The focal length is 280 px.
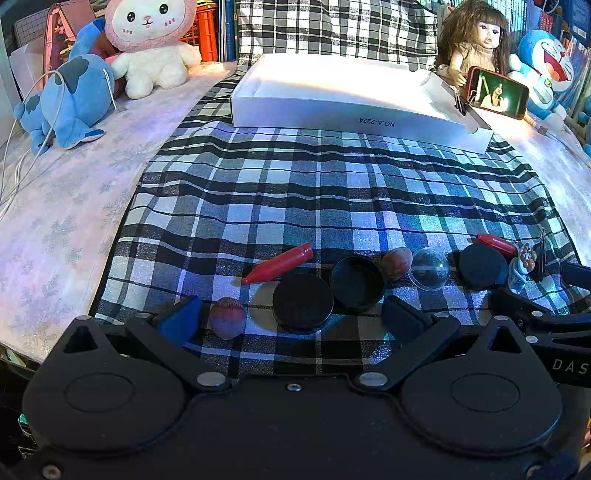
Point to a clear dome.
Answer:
[429,268]

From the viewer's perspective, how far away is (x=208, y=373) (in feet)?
0.199

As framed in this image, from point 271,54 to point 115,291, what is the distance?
426 mm

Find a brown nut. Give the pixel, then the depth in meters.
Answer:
(227, 318), 0.137 meters

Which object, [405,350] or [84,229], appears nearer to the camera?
[405,350]

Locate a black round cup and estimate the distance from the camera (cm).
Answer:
(357, 283), 15.2 cm

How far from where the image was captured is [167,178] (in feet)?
0.699

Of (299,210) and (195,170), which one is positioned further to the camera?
(195,170)

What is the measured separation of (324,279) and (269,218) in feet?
0.195

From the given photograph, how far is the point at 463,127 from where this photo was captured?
244 mm

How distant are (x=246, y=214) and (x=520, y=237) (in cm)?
23.9

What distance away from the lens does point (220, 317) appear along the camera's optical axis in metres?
0.136

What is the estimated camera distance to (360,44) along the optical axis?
422 millimetres

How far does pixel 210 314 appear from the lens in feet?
0.463

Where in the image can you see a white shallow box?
(347, 100)

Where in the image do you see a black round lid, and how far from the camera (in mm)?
(303, 301), 144 mm

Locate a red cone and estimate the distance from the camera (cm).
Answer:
(279, 263), 15.9 cm

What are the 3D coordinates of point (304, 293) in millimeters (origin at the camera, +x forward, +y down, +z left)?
(147, 33, -6)

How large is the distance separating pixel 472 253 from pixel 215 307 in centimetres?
17.0

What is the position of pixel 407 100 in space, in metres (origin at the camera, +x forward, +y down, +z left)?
(0.346, -0.192, -0.167)

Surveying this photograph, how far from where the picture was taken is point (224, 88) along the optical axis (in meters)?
0.358

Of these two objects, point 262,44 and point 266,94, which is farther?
point 262,44

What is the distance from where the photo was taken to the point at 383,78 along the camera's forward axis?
40.1cm
